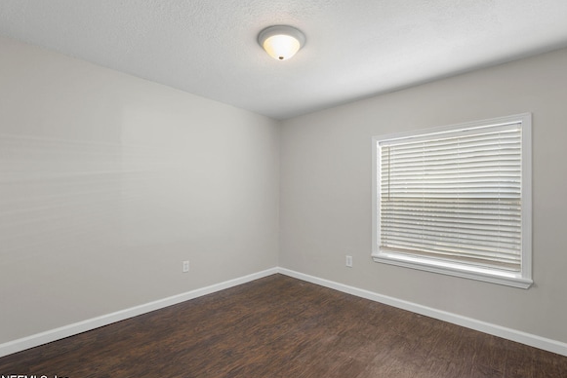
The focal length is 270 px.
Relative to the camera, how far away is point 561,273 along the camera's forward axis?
7.60 feet

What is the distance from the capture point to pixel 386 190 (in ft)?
11.2

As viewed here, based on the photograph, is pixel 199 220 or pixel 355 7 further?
pixel 199 220

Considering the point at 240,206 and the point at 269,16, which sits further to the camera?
the point at 240,206

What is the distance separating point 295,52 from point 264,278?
10.5 ft

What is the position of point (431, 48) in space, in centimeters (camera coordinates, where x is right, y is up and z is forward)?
(124, 119, 233)

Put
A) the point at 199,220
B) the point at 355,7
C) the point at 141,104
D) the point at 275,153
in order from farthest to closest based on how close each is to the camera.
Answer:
the point at 275,153 > the point at 199,220 > the point at 141,104 > the point at 355,7

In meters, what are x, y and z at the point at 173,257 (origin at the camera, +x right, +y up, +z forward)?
(-1.32, -0.82, 3.14)

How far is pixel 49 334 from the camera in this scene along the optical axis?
2.24 metres

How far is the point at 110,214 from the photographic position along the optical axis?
2.64 meters

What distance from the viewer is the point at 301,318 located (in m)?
2.87

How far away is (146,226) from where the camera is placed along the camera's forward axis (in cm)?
292

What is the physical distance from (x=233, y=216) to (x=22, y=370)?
2.47m

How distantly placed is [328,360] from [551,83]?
9.76 ft

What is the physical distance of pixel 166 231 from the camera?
3.09 metres

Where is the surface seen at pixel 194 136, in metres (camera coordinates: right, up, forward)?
(-1.13, 0.66, 3.38)

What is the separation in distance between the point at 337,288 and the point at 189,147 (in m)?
2.71

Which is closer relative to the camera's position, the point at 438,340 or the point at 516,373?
the point at 516,373

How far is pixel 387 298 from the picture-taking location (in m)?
3.27

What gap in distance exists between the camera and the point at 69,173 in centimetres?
239

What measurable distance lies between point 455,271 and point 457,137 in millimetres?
1374

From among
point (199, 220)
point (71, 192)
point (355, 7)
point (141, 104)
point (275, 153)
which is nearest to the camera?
point (355, 7)

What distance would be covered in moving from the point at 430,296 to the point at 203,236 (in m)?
2.73
